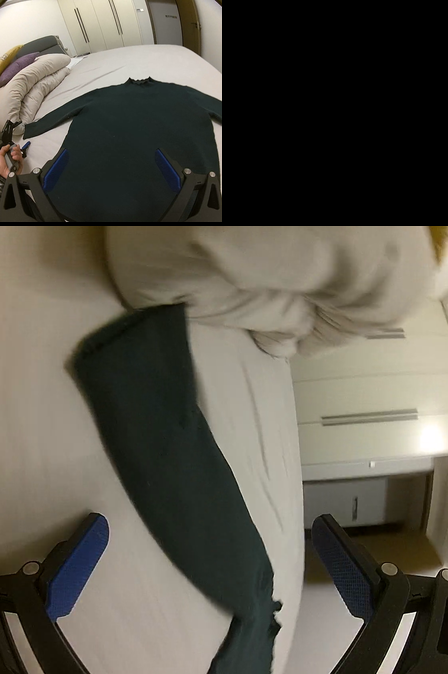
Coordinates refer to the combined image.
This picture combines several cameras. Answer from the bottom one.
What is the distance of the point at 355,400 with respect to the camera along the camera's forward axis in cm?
209.9

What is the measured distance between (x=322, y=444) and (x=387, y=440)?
0.65 metres

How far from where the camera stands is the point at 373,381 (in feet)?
6.56

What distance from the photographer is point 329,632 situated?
1.82m

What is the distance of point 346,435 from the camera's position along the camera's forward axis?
2.15m

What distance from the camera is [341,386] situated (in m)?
2.16

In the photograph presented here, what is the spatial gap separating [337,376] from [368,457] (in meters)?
0.82

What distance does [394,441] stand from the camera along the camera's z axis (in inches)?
75.72

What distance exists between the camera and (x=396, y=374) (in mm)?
1881

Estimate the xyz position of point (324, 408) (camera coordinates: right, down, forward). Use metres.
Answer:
(0.972, -0.394, 2.251)

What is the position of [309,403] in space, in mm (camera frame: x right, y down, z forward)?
(838, -448, 2323)

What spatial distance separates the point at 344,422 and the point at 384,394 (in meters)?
0.49

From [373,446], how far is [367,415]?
0.967ft

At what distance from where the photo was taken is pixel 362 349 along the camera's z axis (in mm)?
2023
